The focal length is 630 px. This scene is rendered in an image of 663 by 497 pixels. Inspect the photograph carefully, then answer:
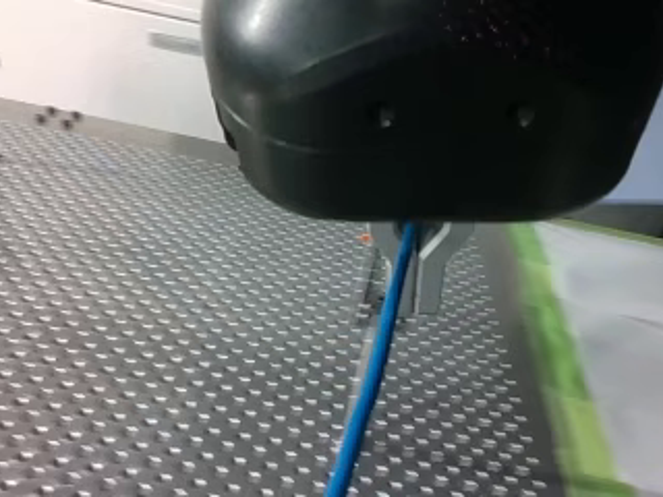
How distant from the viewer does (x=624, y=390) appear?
531mm

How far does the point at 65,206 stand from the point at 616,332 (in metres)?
0.548

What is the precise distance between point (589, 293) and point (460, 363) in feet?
0.756

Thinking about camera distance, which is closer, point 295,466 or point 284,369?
point 295,466

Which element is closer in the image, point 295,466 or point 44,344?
point 295,466

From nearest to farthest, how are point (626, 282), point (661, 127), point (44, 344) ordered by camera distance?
point (44, 344) < point (626, 282) < point (661, 127)

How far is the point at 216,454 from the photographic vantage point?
39.6cm

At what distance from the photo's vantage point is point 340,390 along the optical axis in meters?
0.466

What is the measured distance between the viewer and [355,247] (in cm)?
65.0

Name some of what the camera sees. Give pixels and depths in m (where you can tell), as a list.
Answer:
- perforated table (129, 311): 0.500 m
- blue cable (378, 351)

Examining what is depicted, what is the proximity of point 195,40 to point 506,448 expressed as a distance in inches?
39.43

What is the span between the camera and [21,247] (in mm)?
547

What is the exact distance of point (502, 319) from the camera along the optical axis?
1.908ft

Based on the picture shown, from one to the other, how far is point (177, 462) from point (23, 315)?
0.179 metres

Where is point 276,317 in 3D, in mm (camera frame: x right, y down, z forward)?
(-46, 58, 526)

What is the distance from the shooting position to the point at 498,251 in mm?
699

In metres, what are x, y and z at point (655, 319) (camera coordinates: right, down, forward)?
(0.344, 0.076, 0.650)

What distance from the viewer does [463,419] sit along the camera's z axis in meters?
0.459
